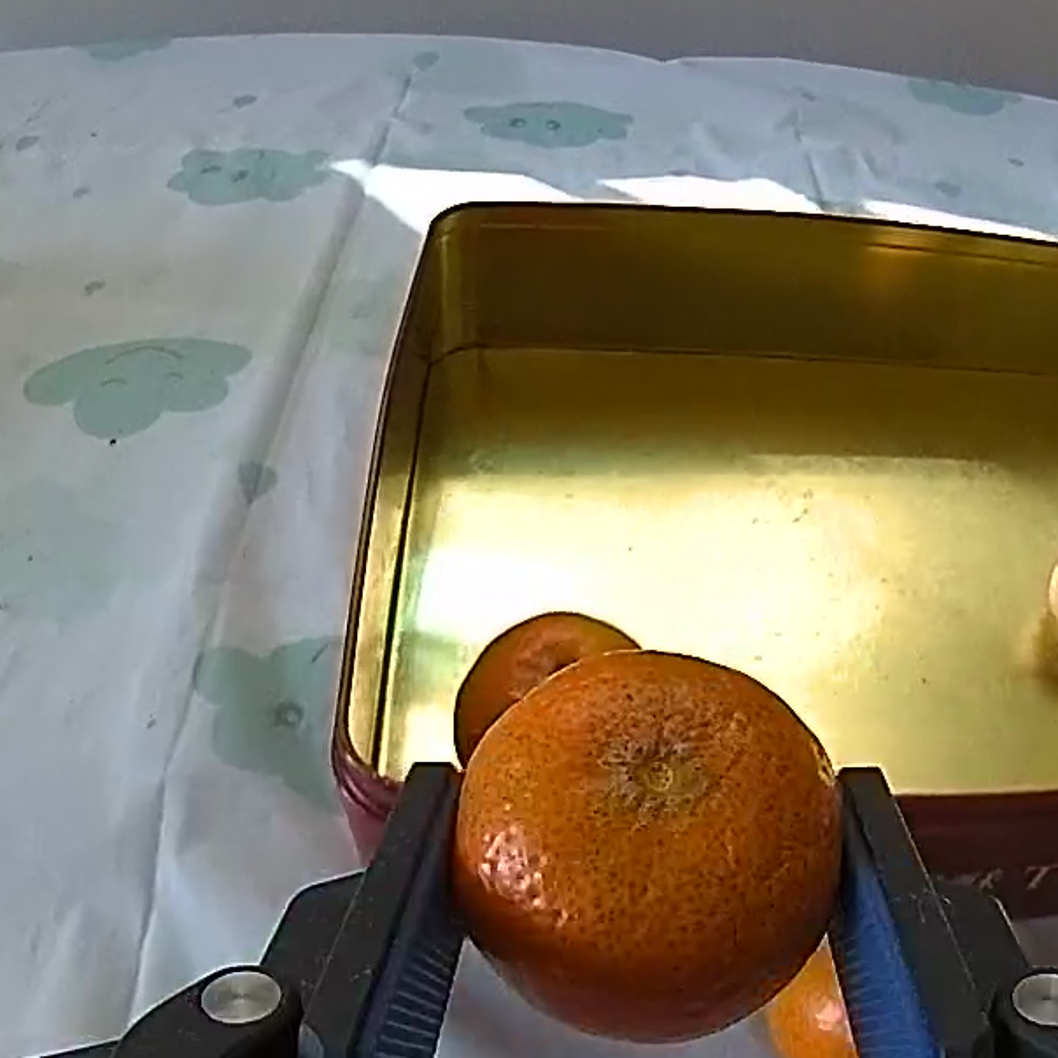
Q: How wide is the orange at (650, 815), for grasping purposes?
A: 38mm
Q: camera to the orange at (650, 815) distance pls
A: 96mm
